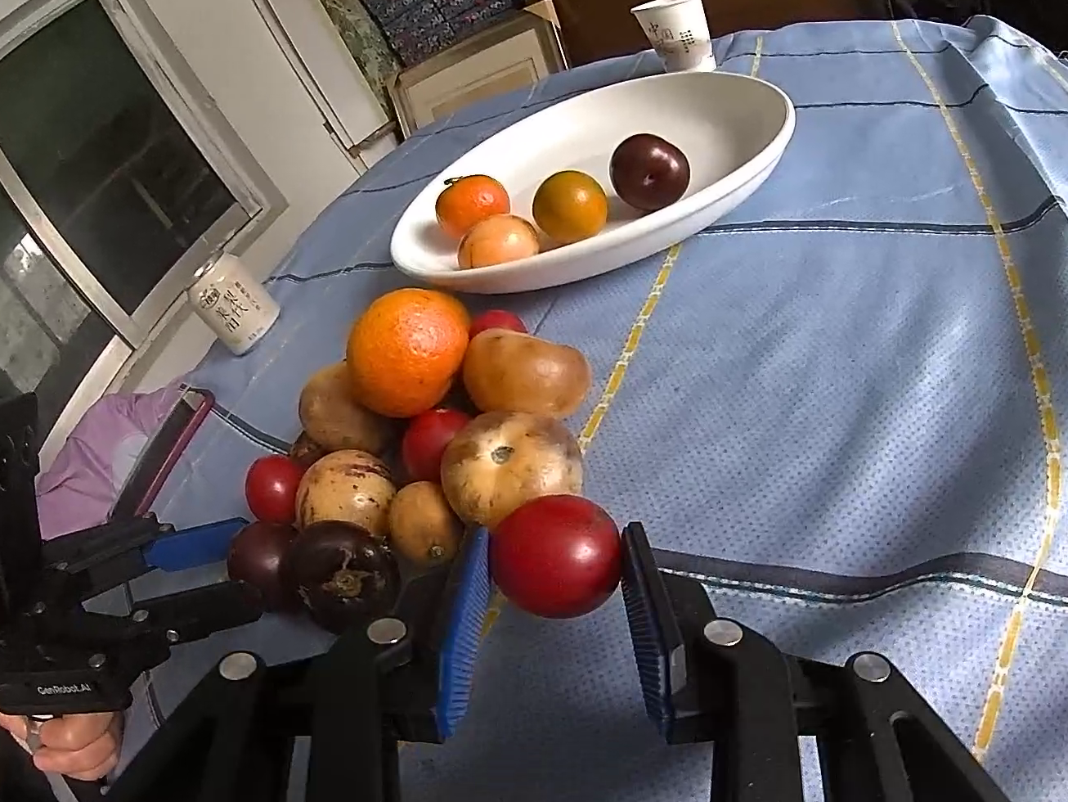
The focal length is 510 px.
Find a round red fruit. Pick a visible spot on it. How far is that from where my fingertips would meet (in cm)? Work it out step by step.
Where the fingertips would meet: at (561, 549), depth ≈ 12.9 cm
Round red fruit: at (558, 556), depth ≈ 11.1 cm
Forward = object depth - fingertip depth = 11.1 - 12.9 = -1.8 cm
Right of the fingertips ≈ -0.1 cm
Down from the fingertips ≈ -0.3 cm
Straight-line distance = sqrt(forward^2 + right^2 + down^2) = sqrt((-1.8)^2 + (-0.1)^2 + (-0.3)^2) = 1.8 cm
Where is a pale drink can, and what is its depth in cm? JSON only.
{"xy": [231, 299], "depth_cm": 37.7}
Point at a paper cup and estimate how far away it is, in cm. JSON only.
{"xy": [673, 33], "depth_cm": 37.4}
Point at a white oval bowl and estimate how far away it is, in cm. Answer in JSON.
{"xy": [677, 114], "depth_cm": 31.3}
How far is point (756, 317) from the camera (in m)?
0.182
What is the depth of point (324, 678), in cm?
6.4
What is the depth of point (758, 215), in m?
0.221
